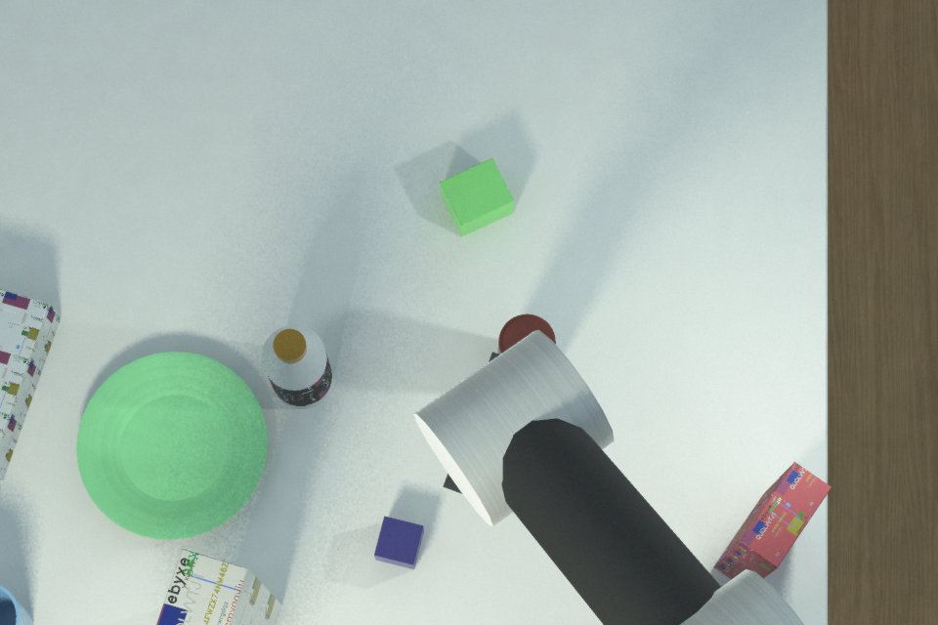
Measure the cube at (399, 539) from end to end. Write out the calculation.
Physical size ≈ 4.2 cm
Opposite edges: (393, 564), (404, 521)
Size in the image = √((404 - 393)² + (564 - 521)²) = 44 px
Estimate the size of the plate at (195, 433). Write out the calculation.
Physical size ≈ 18.3 cm
Opposite edges: (86, 488), (257, 402)
Size in the image = √((257 - 86)² + (488 - 402)²) = 191 px
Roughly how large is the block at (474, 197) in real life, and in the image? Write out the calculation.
Physical size ≈ 6.2 cm
Opposite edges: (448, 210), (505, 184)
Size in the image = √((505 - 448)² + (210 - 184)²) = 63 px
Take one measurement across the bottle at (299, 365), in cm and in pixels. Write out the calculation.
Physical size ≈ 5.8 cm
Opposite edges: (270, 379), (327, 353)
Size in the image = √((327 - 270)² + (379 - 353)²) = 63 px
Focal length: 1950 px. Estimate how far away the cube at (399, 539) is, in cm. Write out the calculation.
Depth = focal length × physical size / size in the image = 1950 × 4.2 / 44 = 186.1 cm
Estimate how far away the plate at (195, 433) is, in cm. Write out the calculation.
Depth = focal length × physical size / size in the image = 1950 × 18.3 / 191 = 186.8 cm
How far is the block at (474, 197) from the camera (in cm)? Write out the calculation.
Depth = focal length × physical size / size in the image = 1950 × 6.2 / 63 = 191.9 cm
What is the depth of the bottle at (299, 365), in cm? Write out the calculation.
Depth = focal length × physical size / size in the image = 1950 × 5.8 / 63 = 179.5 cm
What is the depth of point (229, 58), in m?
2.019
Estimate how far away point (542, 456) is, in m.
1.472
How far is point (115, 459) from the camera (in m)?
1.910
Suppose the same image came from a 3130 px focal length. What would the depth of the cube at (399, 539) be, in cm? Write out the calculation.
Depth = focal length × physical size / size in the image = 3130 × 4.2 / 44 = 298.8 cm
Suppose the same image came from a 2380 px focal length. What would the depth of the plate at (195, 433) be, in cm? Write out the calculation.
Depth = focal length × physical size / size in the image = 2380 × 18.3 / 191 = 228.0 cm
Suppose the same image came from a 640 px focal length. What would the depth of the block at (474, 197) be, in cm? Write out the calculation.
Depth = focal length × physical size / size in the image = 640 × 6.2 / 63 = 63.0 cm
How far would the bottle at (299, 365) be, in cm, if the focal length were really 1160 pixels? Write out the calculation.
Depth = focal length × physical size / size in the image = 1160 × 5.8 / 63 = 106.8 cm
